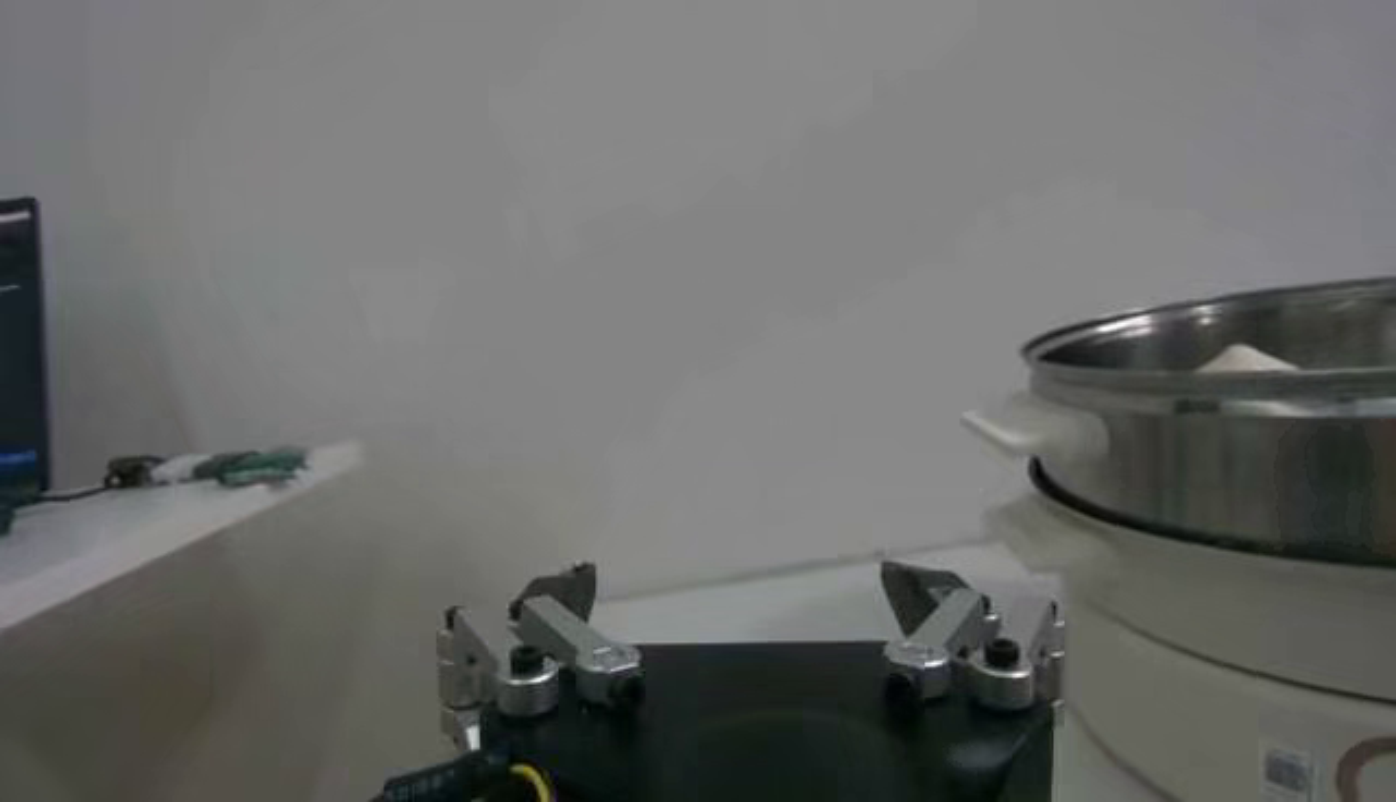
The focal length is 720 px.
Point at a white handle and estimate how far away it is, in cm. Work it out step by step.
Position in the image: (1030, 428)
Opposite edges: (962, 418), (1107, 434)
Size in the image = √((1107 - 962)² + (434 - 418)²) = 146 px
True size ≈ 7.4 cm
Depth = focal length × true size / size in the image = 720 × 7.4 / 146 = 36.5 cm
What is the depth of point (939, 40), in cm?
63.0
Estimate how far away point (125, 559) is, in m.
0.38
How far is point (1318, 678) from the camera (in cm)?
28.1
